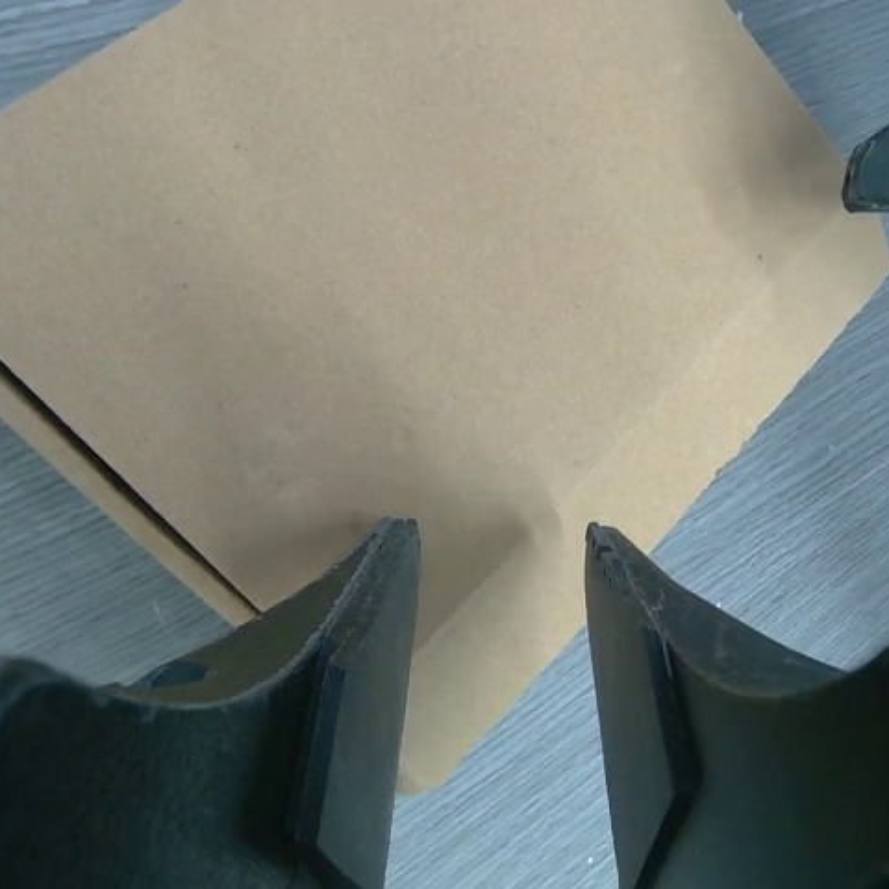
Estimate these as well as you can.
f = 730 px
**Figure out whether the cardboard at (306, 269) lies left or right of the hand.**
Left.

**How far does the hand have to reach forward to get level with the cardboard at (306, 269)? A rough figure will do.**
4 cm.

